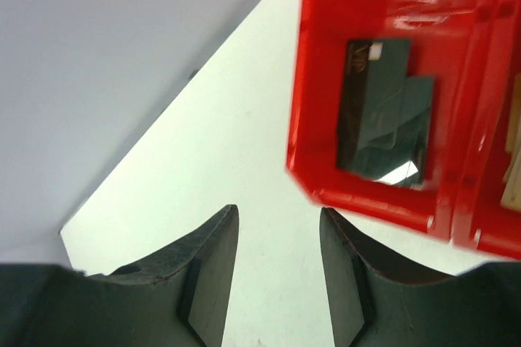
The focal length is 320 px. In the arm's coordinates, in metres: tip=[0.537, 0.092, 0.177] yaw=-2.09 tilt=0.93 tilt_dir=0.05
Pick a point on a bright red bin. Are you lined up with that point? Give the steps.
Bright red bin: at (447, 211)
Spot straight below the gripper: (376, 177)
Gap right in the picture ≈ 0.058 m
Gap up in the picture ≈ -0.016 m
Picture right, in the arm's axes = (cos(yaw), sin(yaw)) = (cos(-2.09), sin(-2.09)) = (-0.496, -0.868)
Picture up, in the arm's axes = (-sin(yaw), cos(yaw)) = (0.868, -0.496)
Move = gap right * picture right + gap up * picture up = 0.058 * (-0.496, -0.868) + (-0.016) * (0.868, -0.496) = (-0.043, -0.042) m
New position = tip + move = (0.537, 0.092) + (-0.043, -0.042) = (0.494, 0.050) m
Distance to move = sqrt((-0.043)^2 + (-0.042)^2) = 0.060 m
Lined up (within 0.02 m)? 0.060 >= 0.02, so no
